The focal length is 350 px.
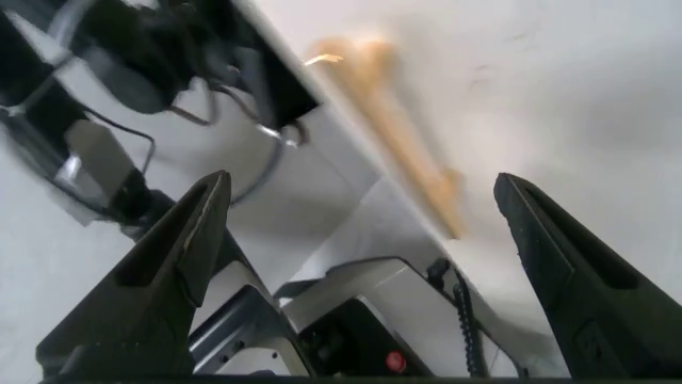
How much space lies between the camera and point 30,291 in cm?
61.7

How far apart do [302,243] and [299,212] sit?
11.0 cm

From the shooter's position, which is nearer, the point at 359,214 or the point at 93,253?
the point at 93,253

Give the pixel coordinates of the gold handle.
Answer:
[400,139]

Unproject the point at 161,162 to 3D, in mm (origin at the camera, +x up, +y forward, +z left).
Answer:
(54, 664, 342)

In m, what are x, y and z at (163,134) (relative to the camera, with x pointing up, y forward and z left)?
(0.103, 0.638, 0.325)

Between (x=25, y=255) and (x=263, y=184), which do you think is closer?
(x=25, y=255)

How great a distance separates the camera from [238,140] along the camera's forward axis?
2.349 feet

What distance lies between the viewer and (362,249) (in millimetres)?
896

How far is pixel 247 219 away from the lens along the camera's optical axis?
32.84 inches

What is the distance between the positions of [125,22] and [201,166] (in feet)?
1.545

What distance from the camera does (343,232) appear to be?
957 mm

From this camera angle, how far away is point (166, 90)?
0.945 ft

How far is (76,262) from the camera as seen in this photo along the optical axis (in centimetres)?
63.6

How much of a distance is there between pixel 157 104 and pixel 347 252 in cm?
68.7

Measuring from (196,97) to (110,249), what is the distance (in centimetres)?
33.3

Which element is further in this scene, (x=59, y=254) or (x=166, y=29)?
(x=59, y=254)

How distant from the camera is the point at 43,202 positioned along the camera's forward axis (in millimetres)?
567
